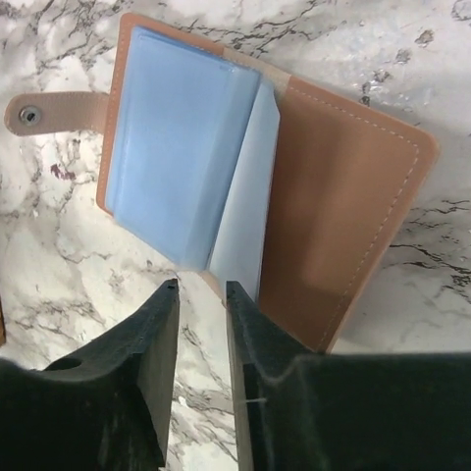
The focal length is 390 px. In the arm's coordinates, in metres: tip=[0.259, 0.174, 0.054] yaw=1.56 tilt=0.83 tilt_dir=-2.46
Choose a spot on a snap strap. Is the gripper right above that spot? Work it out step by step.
Snap strap: at (47, 110)
Spot straight below the gripper: (235, 270)
Offset right in the image ≈ -0.098 m
Offset up in the image ≈ 0.071 m
Image right, in the arm's axes = (cos(yaw), sin(yaw)) = (cos(1.56), sin(1.56)) = (0.011, 1.000)
Image up, in the arm's axes = (-sin(yaw), cos(yaw)) = (-1.000, 0.011)
Move = offset right · image right + offset up · image up = -0.098 · (0.011, 1.000) + 0.071 · (-1.000, 0.011) = (-0.072, -0.097) m
New position = tip + move = (0.259, 0.174) + (-0.072, -0.097) = (0.187, 0.077) m
Length of the move = √((-0.072)² + (-0.097)²) = 0.121 m
Lined up (within 0.02 m)? 0.121 ≥ 0.02, so no
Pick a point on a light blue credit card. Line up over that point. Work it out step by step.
Light blue credit card: at (175, 137)
Spot straight below the gripper: (235, 270)
Offset right in the image ≈ -0.032 m
Offset up in the image ≈ 0.057 m
Image right, in the arm's axes = (cos(yaw), sin(yaw)) = (cos(1.56), sin(1.56)) = (0.011, 1.000)
Image up, in the arm's axes = (-sin(yaw), cos(yaw)) = (-1.000, 0.011)
Move = offset right · image right + offset up · image up = -0.032 · (0.011, 1.000) + 0.057 · (-1.000, 0.011) = (-0.057, -0.031) m
New position = tip + move = (0.259, 0.174) + (-0.057, -0.031) = (0.202, 0.143) m
Length of the move = √((-0.057)² + (-0.031)²) = 0.065 m
Lined up already (within 0.02 m)? 0.065 ≥ 0.02, so no
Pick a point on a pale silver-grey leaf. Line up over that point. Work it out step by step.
Pale silver-grey leaf: at (248, 216)
Spot straight below the gripper: (235, 270)
Offset right in the image ≈ 0.006 m
Offset up in the image ≈ 0.025 m
Image right, in the arm's axes = (cos(yaw), sin(yaw)) = (cos(1.56), sin(1.56)) = (0.011, 1.000)
Image up, in the arm's axes = (-sin(yaw), cos(yaw)) = (-1.000, 0.011)
Move = offset right · image right + offset up · image up = 0.006 · (0.011, 1.000) + 0.025 · (-1.000, 0.011) = (-0.025, 0.006) m
New position = tip + move = (0.259, 0.174) + (-0.025, 0.006) = (0.234, 0.180) m
Length of the move = √((-0.025)² + 0.006²) = 0.026 m
Lined up already (within 0.02 m)? 0.026 ≥ 0.02, so no
